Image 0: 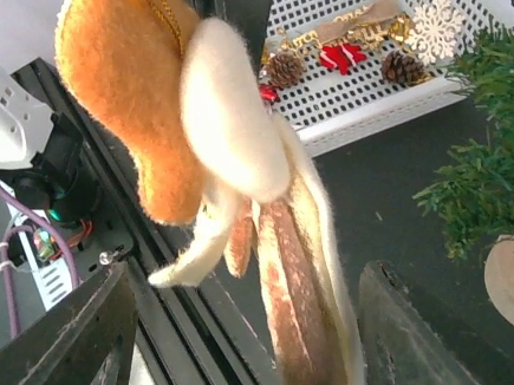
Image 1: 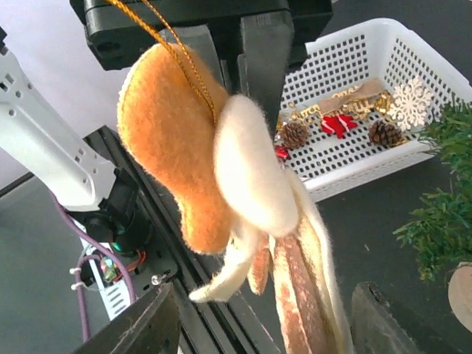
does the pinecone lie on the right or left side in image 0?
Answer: right
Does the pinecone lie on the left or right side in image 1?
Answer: right
